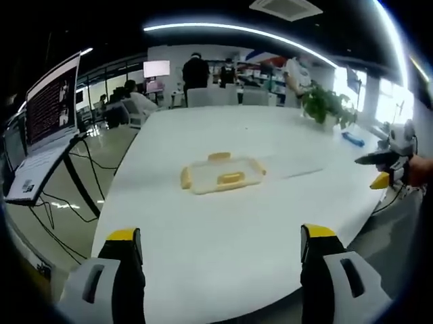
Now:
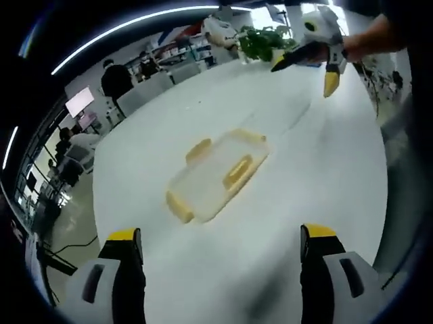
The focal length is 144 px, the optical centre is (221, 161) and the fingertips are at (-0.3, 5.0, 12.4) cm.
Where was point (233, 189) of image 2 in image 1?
[221, 186]
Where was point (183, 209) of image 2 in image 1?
[187, 180]
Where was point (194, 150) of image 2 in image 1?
[216, 154]
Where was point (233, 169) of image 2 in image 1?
[228, 174]
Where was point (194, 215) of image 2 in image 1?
[190, 187]
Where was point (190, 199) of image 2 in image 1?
[195, 178]
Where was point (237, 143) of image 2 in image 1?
[245, 165]
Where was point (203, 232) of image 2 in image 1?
[190, 199]
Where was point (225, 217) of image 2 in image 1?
[209, 199]
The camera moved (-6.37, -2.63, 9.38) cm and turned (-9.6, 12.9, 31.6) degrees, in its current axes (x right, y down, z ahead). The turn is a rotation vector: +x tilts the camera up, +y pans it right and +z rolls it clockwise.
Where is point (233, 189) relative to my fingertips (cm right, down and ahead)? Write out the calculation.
In image 1: (221, 186)
Lens distortion: small
Without the rotation = (221, 186) rotated by (9.6, -12.9, -31.6) degrees = (197, 168)
Parallax in x = 197 − 233 = -36 px
Pixels from centre = 197 − 221 = -24 px
Depth = (focal length × move right − pixels from centre × move ahead) / parallax = (144 × (-6.37) − (-24) × 9.38) / (-36) = (-917.28 − (-225.12)) / (-36) = -692.16 / (-36) = 19.2 cm
Right of the camera = (x − centre x) × depth / focal length = (233 − 221) × 19.2 / 144 = 1.6 cm
Down from the camera = (y − centre y) × depth / focal length = (189 − 161) × 19.2 / 144 = 3.7 cm
Offset = (right, down, depth) − fingertips = (1.6, 3.7, 19.2) − (-0.3, 5.0, 12.4) = (1.9, -1.3, 6.8) cm
Between the fingers? no
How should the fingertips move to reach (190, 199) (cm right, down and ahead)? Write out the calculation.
In image 1: (195, 178)
Lens distortion: too large to triangulate
Depth ≈ 21.9 cm
Right of the camera ≈ -4.9 cm
Down from the camera ≈ 6.0 cm
Offset = (right, down, depth) − fingertips = (-4.9, 6.0, 21.9) − (-0.3, 5.0, 12.4) = (-4.6, 1.0, 9.5) cm
Between the fingers? no
